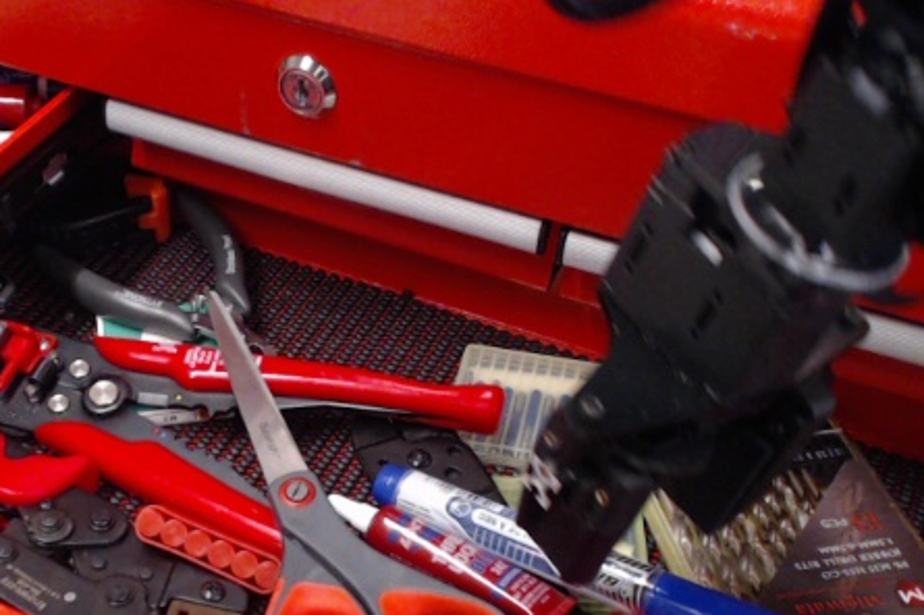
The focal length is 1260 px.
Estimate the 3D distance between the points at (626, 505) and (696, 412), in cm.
2.7
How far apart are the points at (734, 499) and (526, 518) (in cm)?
6.2
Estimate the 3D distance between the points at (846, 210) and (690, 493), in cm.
12.6
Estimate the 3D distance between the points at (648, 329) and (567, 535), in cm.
5.8
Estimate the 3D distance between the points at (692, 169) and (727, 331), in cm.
3.7
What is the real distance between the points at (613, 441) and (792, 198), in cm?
6.6
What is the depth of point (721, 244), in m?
0.277
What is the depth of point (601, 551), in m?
0.315
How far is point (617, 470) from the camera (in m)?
0.294
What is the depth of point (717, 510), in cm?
35.6
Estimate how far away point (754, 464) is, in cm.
33.9
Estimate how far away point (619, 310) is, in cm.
30.8
